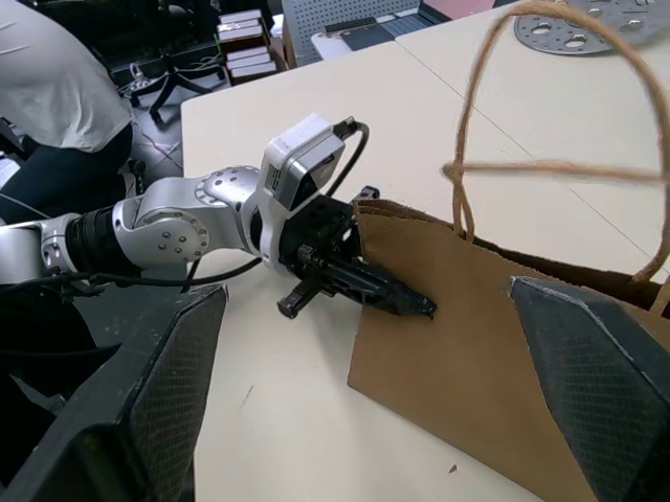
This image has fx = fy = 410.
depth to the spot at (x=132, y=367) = 6.5 centimeters.
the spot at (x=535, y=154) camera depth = 44.7 centimeters.
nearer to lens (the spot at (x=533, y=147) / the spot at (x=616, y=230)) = The spot at (x=616, y=230).
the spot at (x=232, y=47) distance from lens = 129.3 centimeters.
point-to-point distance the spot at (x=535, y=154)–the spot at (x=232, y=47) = 113.3 centimeters.
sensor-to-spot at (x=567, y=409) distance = 8.0 centimeters.
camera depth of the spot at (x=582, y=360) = 7.5 centimeters.
